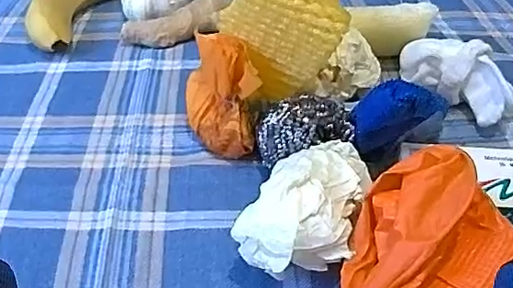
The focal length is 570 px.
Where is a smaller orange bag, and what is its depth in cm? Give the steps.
Location: (220, 99)
Opposite edges: (214, 155), (230, 36)
Span in the image = √((230 − 214)² + (155 − 36)²) = 120 px
Real span ≈ 6.8 cm
Depth = focal length × real span ÷ span in the image = 570 × 6.8 ÷ 120 = 32.3 cm
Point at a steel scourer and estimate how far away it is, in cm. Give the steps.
Location: (306, 124)
Opposite edges: (255, 144), (348, 108)
Span in the image = √((348 − 255)² + (144 − 108)²) = 100 px
Real span ≈ 5.2 cm
Depth = focal length × real span ÷ span in the image = 570 × 5.2 ÷ 100 = 29.6 cm
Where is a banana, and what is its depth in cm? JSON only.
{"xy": [67, 3], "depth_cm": 44.4}
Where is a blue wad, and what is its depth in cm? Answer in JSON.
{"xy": [397, 113], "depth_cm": 27.1}
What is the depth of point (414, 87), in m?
0.273
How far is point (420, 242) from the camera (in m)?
0.201
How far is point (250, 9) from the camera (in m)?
0.280
